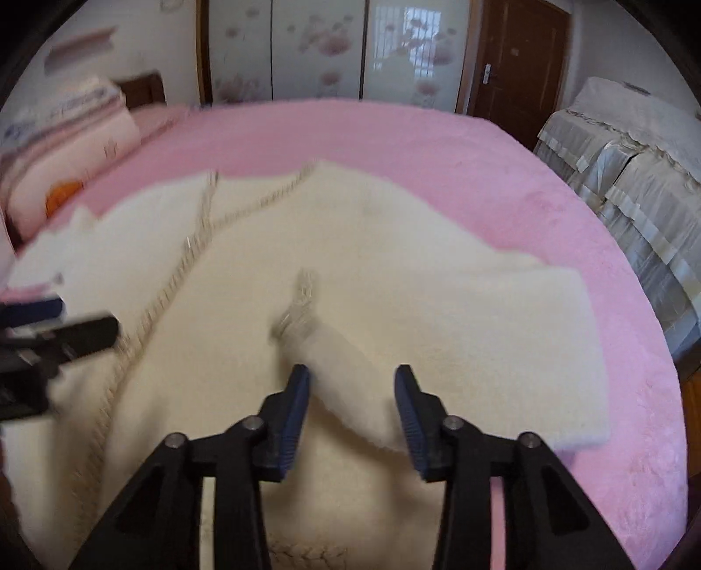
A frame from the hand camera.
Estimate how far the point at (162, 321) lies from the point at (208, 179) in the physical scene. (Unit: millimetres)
288 millimetres
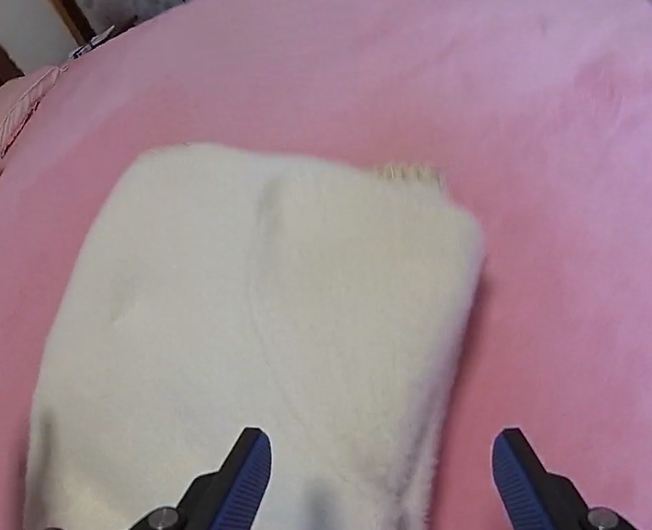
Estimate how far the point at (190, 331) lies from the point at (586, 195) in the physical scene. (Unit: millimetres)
274 millimetres
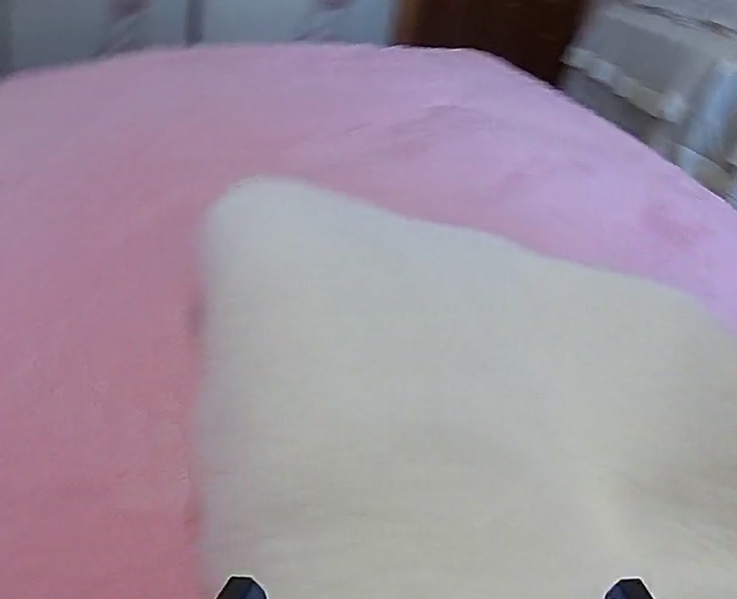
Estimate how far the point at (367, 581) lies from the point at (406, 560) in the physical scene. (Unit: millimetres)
12 millimetres
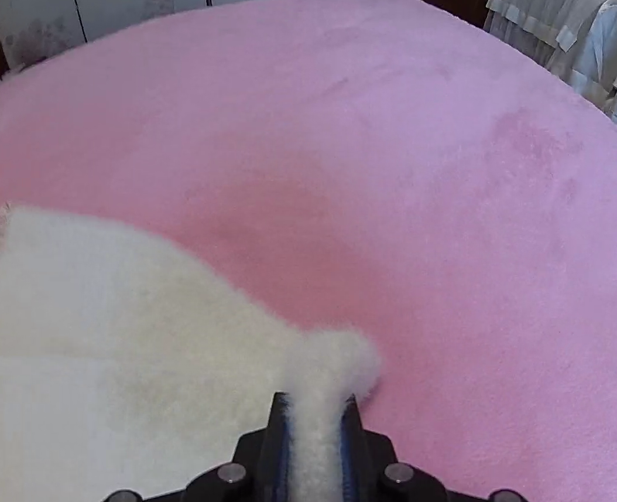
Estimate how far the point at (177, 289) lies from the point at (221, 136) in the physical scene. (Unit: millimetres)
152 millimetres
